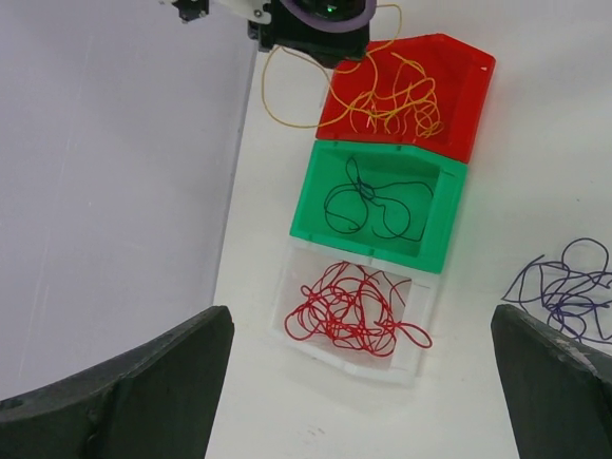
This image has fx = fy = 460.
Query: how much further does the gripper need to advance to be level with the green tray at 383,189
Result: 13.5 inches
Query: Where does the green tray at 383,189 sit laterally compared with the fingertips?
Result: right: 0.9 inches
